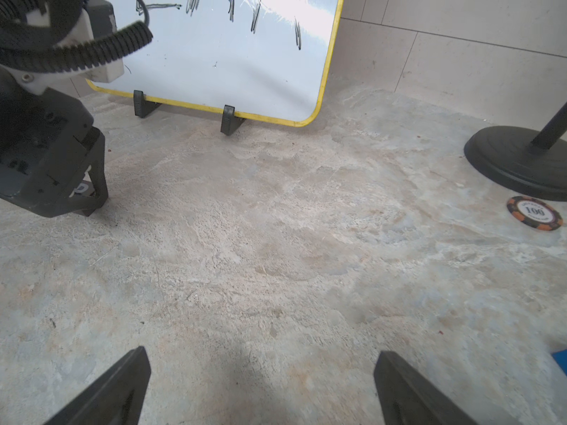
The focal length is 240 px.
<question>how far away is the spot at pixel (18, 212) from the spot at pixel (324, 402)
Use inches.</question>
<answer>~12.6 in.</answer>
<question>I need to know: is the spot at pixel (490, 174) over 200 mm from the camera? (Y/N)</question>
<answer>Y.</answer>
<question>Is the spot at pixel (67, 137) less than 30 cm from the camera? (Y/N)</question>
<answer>Y.</answer>
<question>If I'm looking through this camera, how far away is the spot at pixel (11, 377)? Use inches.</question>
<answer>~5.0 in.</answer>
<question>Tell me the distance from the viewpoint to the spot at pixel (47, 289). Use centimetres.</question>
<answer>~16.6 cm.</answer>
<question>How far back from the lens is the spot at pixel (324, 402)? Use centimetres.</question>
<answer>~13.7 cm.</answer>
